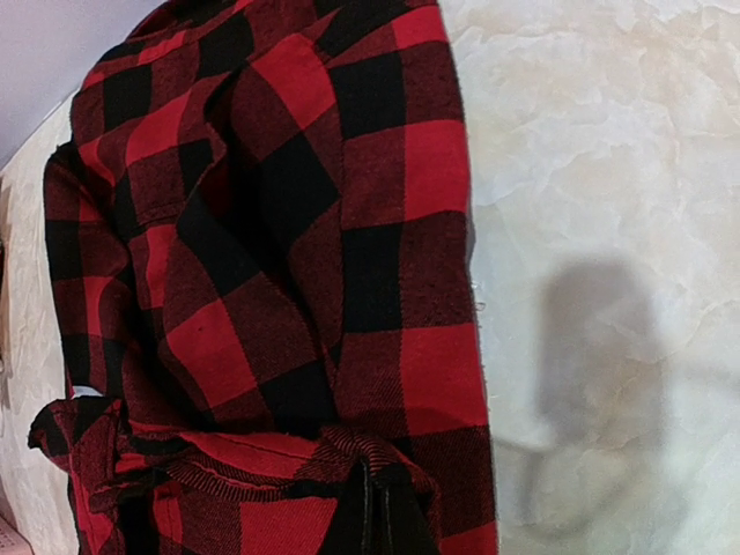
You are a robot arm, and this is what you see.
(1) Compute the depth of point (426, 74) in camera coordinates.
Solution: ~14 centimetres.
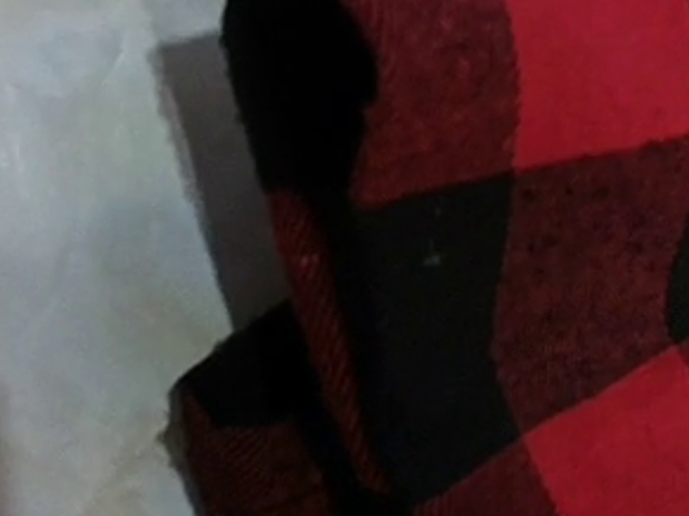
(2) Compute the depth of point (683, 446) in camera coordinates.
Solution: ~12 centimetres.
